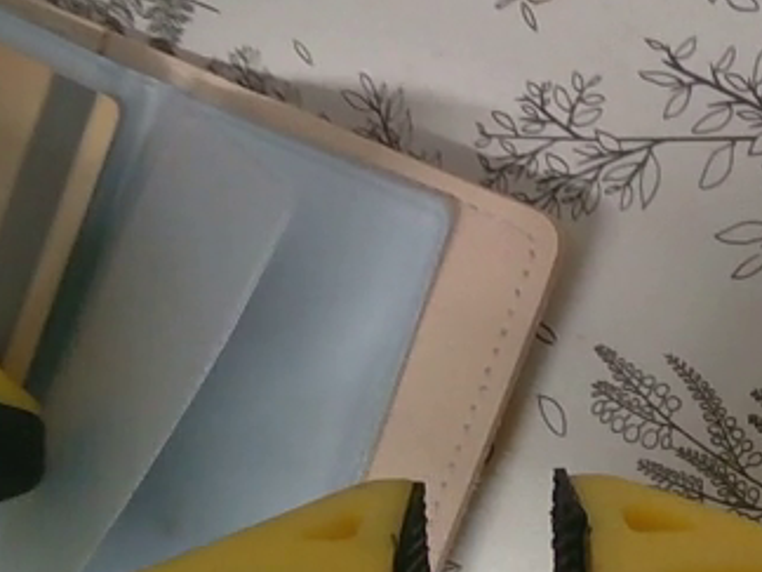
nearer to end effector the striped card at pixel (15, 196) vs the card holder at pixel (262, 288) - the card holder
